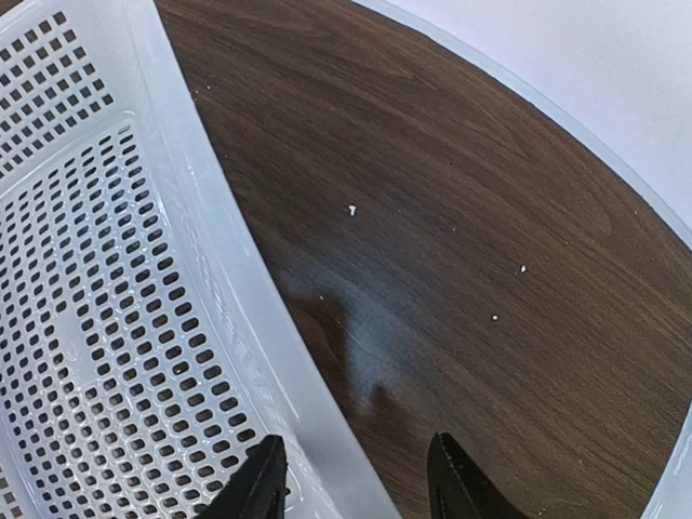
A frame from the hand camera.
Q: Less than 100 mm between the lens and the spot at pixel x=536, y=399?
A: nope
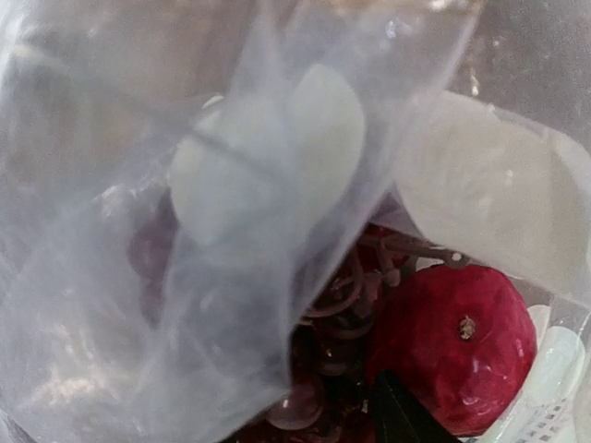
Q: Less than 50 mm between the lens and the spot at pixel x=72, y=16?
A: nope
